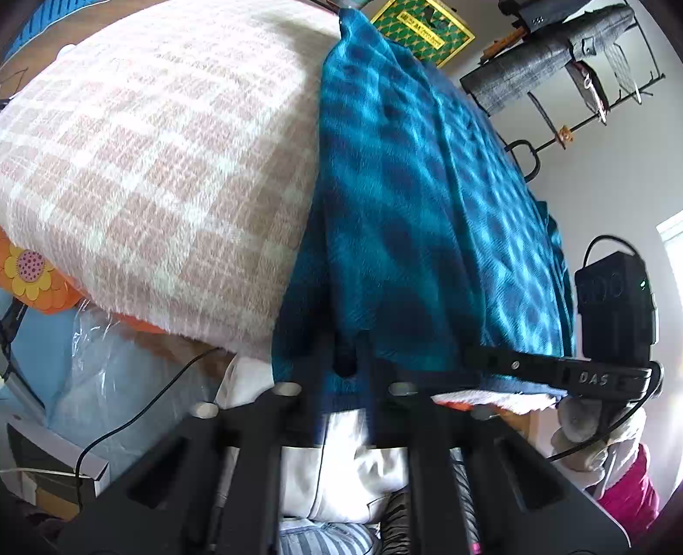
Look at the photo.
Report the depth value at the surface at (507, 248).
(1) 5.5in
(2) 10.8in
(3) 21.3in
2
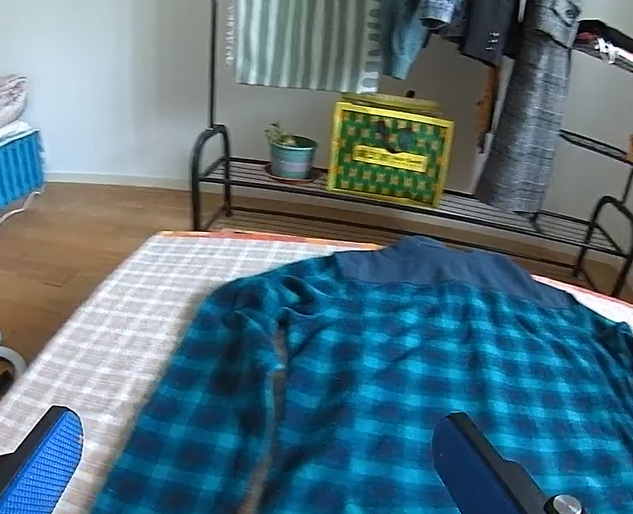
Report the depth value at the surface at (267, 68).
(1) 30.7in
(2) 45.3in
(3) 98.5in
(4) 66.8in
2
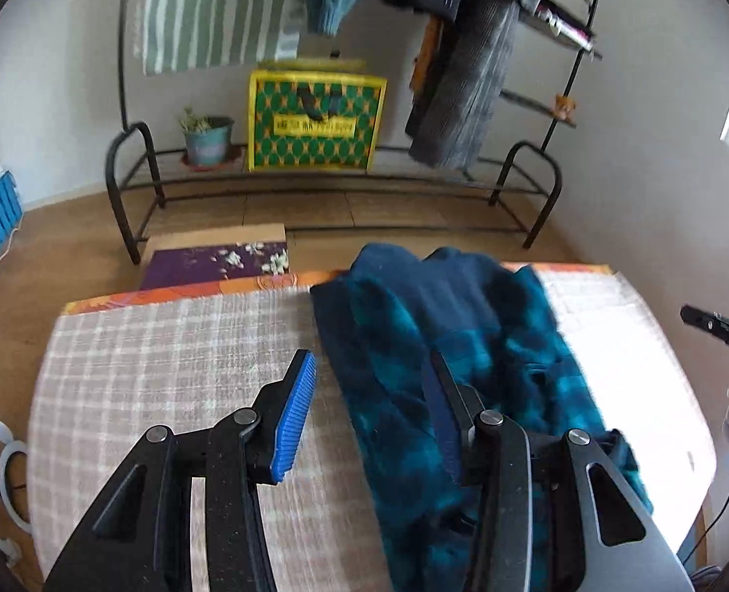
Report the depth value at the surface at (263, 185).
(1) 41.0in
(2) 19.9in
1
